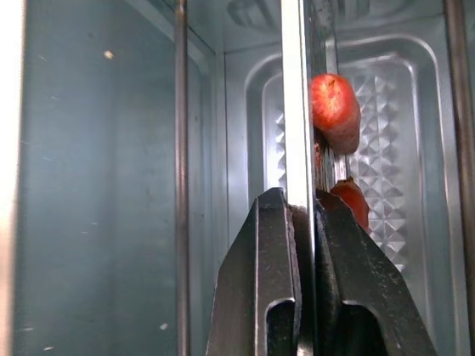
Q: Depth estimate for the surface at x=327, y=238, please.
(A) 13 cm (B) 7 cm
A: B
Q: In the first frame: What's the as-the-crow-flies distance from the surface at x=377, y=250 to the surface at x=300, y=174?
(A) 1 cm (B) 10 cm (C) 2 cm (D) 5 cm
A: C
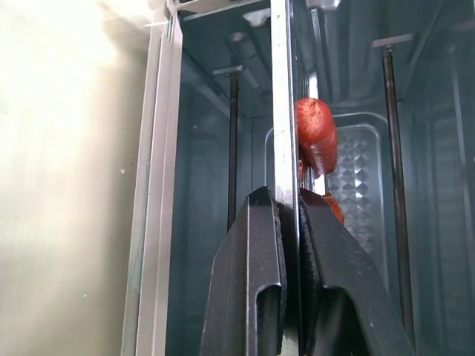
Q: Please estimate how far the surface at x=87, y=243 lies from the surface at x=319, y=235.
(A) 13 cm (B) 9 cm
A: A
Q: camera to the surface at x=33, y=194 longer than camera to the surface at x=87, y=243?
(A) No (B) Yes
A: A
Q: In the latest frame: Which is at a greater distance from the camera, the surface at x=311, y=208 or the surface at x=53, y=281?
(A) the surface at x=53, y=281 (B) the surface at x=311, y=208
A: A
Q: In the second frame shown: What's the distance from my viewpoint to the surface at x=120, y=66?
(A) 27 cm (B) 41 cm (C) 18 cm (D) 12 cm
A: C
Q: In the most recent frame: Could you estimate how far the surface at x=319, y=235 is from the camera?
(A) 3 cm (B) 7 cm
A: B
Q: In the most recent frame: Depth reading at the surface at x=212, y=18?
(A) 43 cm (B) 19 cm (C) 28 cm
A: B
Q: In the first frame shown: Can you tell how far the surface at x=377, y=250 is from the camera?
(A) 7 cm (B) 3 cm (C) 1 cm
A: A
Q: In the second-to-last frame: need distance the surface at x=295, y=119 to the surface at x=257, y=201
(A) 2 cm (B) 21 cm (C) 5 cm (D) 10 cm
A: A
